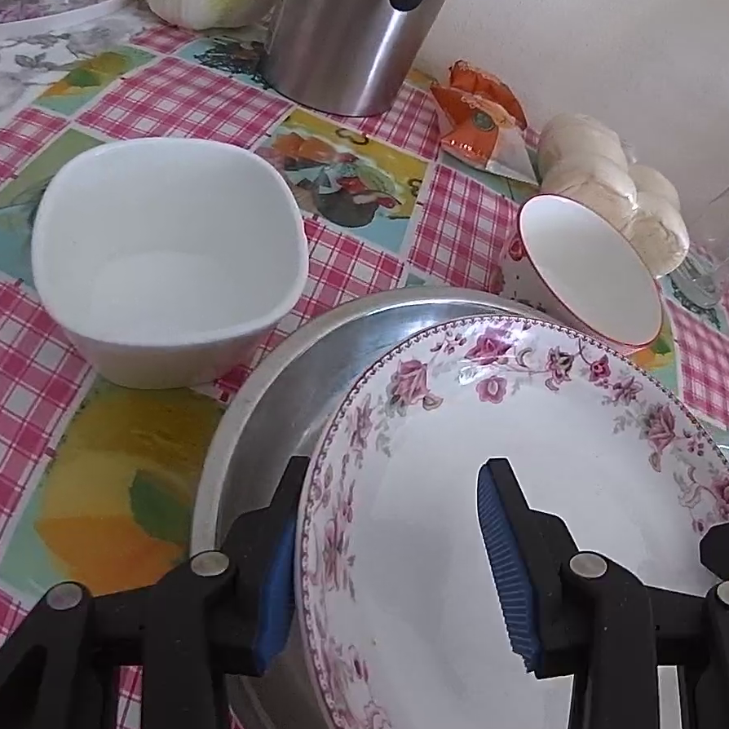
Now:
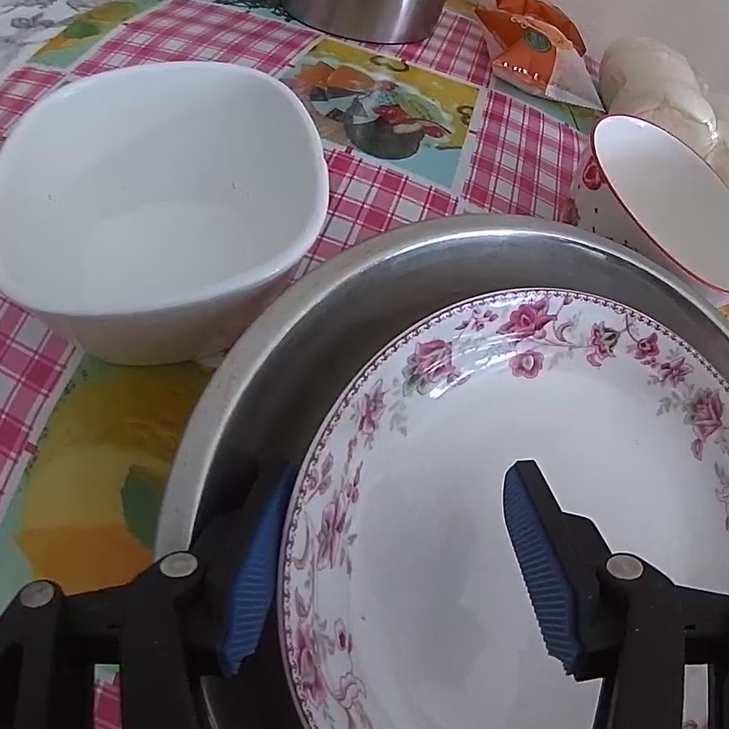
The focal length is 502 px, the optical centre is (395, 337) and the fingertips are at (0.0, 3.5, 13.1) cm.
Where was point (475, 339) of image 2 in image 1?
[447, 362]
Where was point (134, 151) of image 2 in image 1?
[145, 209]
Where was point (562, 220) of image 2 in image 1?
[490, 287]
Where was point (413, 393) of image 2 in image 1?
[394, 414]
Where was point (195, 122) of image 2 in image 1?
[198, 192]
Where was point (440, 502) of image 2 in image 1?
[423, 523]
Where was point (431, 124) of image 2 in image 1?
[385, 195]
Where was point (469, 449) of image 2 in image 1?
[444, 470]
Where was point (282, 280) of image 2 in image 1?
[269, 331]
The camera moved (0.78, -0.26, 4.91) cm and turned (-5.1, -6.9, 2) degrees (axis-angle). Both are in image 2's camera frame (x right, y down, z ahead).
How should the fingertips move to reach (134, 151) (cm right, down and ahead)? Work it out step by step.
Match in image 1: (145, 209)
Lens distortion: too large to triangulate
Depth by eye ≈ 17.1 cm
Right of the camera ≈ -10.5 cm
Down from the camera ≈ -7.4 cm
From the fingertips = (right, down, depth) - fingertips = (-10.5, -7.4, 17.1) - (0.0, 3.5, 13.1) = (-10.5, -10.9, 4.0) cm
Between the fingers? no
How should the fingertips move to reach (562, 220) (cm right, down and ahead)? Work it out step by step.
Match in image 1: (490, 287)
Lens distortion: too large to triangulate
Depth by eye ≈ 24.3 cm
Right of the camera ≈ 8.6 cm
Down from the camera ≈ -6.0 cm
From the fingertips = (right, down, depth) - fingertips = (8.6, -6.0, 24.3) - (0.0, 3.5, 13.1) = (8.6, -9.5, 11.2) cm
Between the fingers? no
